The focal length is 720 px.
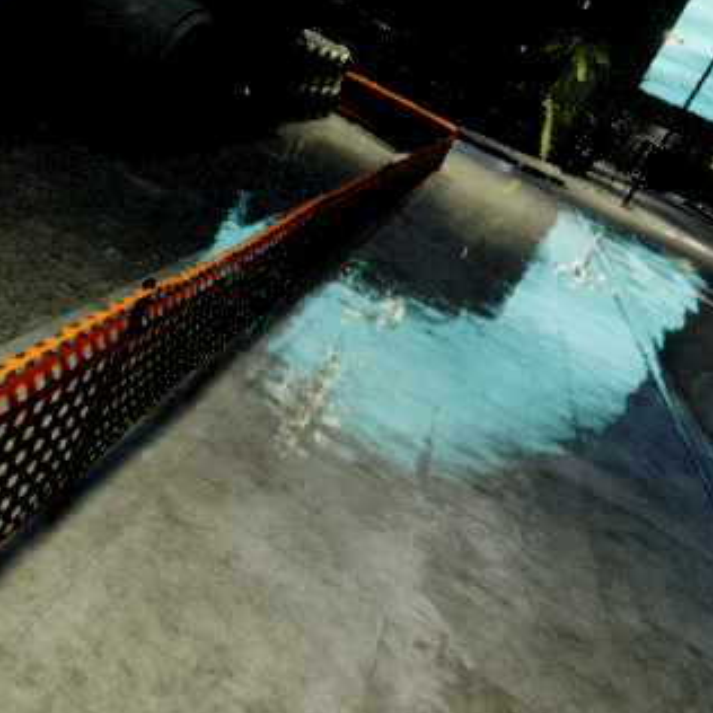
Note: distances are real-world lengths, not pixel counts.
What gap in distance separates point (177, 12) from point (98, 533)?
22.3 feet

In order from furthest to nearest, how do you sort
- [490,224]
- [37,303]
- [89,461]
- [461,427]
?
[490,224] → [461,427] → [37,303] → [89,461]

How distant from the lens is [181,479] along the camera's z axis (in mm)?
3771

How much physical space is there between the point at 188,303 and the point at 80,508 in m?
1.06

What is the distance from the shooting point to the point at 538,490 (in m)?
5.58

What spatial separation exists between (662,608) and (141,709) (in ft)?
11.6

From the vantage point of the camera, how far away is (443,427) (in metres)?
5.73

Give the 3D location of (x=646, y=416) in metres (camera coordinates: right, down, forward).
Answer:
(3.02, 0.57, 8.25)

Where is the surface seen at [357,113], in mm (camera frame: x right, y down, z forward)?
(15, -6819, 19621)

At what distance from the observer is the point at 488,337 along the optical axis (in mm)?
8158

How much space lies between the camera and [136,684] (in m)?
2.73

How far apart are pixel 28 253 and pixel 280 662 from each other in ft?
12.0

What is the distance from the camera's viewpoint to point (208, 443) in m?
4.14

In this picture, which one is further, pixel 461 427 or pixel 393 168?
pixel 393 168

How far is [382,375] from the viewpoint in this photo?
19.7ft

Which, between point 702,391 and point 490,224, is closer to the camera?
point 702,391

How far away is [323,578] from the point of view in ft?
12.1

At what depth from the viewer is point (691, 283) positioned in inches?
862

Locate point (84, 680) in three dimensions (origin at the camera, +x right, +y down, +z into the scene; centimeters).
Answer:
(-98, 114, 264)

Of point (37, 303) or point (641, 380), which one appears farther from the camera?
point (641, 380)

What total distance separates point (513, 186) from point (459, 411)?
17385 millimetres

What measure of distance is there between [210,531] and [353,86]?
18.0m

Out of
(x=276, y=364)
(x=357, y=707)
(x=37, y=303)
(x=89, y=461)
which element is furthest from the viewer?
(x=276, y=364)
